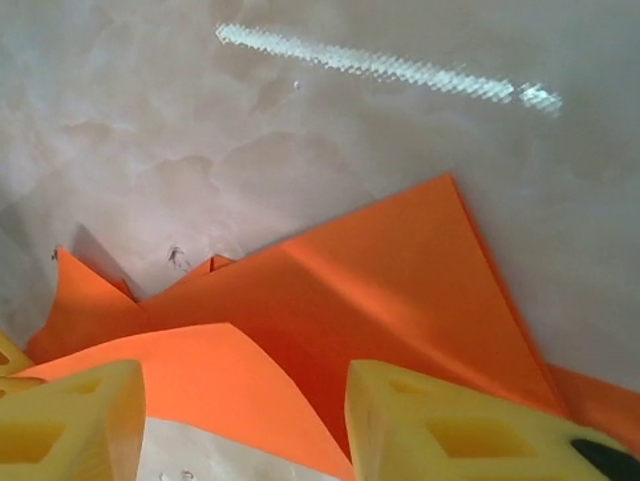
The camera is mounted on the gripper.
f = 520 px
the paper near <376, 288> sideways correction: right by 2.8 cm
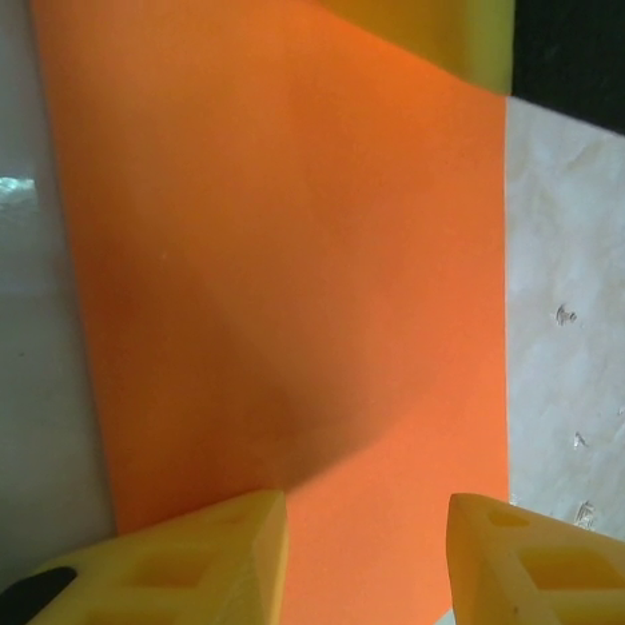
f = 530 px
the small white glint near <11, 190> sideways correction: left by 4.0 cm
